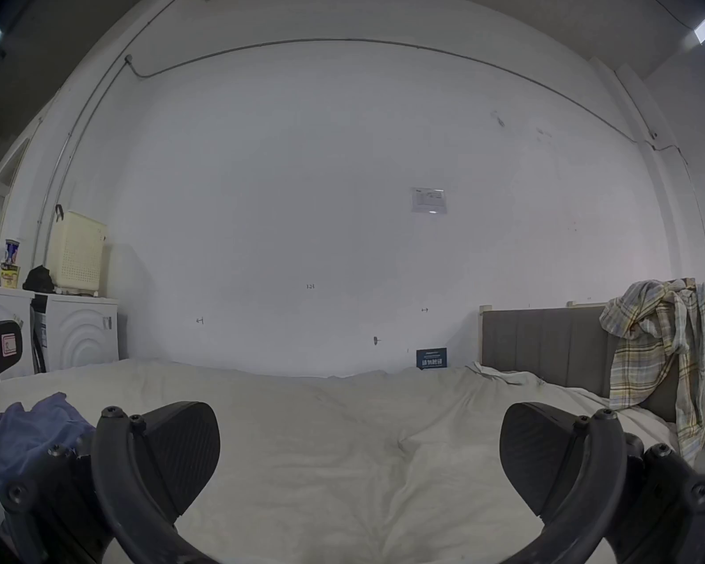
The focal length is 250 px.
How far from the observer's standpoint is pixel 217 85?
145.3 cm

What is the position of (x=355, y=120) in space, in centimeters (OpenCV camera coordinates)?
(1.5, -106.5, 144.1)

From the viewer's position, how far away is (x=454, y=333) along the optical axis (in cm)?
130.8

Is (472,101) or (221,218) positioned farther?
(472,101)

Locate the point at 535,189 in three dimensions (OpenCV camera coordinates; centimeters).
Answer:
(135.8, -68.9, 146.9)

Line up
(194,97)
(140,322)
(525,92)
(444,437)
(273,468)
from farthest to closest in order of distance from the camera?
(525,92)
(194,97)
(140,322)
(444,437)
(273,468)

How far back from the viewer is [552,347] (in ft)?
2.206

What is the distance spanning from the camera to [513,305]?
53.17 inches

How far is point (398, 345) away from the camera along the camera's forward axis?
50.59 inches

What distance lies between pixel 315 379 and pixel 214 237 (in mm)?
970

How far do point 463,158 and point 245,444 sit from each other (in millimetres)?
1849

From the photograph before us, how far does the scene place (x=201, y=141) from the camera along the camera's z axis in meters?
1.376

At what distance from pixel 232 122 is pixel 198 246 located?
2.976 feet

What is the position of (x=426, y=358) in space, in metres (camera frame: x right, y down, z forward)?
(0.401, 0.413, 1.283)

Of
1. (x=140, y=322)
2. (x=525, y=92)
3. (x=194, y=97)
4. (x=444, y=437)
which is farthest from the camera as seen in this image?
(x=525, y=92)

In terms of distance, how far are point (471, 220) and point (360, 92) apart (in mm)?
1200

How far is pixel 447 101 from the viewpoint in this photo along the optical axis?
1.516 m

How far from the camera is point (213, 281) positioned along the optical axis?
50.30 inches

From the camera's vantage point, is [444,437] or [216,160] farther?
[216,160]

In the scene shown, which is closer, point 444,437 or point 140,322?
point 444,437

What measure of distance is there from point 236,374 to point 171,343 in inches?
21.21

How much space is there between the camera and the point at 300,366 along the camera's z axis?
1238mm

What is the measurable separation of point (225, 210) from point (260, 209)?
0.743 ft
